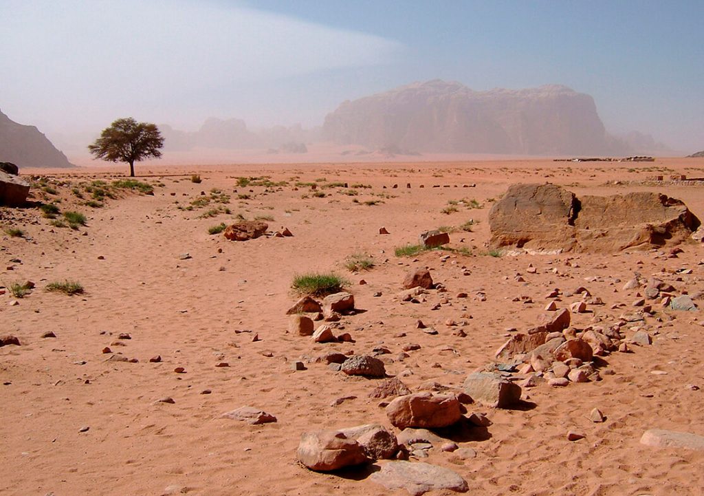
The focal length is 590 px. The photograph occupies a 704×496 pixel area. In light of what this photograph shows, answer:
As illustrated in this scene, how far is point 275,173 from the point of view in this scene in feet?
199

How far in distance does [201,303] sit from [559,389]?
6.68 meters

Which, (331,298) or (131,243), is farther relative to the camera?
(131,243)

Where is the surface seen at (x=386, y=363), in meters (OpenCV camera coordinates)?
(0.38, 1.27, 6.53)

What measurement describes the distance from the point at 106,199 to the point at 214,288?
15.0 meters

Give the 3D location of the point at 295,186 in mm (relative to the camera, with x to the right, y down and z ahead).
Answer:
(-3227, -3481, 33781)

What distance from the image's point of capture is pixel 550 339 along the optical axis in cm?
659

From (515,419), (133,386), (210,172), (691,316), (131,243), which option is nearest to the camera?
(515,419)

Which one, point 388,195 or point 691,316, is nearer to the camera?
point 691,316

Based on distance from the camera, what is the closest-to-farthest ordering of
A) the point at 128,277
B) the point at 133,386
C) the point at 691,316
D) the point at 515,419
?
1. the point at 515,419
2. the point at 133,386
3. the point at 691,316
4. the point at 128,277

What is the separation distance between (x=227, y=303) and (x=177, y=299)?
3.46 feet

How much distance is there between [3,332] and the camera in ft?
26.6

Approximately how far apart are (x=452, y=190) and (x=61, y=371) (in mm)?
26928

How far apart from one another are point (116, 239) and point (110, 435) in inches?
528

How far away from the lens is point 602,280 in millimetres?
9820

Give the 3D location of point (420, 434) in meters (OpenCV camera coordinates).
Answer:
(0.52, 1.41, 4.49)

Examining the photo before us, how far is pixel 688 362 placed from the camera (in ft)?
19.4

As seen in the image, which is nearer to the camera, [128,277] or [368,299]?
[368,299]

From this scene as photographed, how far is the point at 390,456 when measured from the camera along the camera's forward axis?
414cm

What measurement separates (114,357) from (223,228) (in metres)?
10.6

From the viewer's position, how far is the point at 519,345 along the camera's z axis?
653 centimetres

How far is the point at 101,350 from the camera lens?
7.41 meters

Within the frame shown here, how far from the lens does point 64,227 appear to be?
57.9 ft
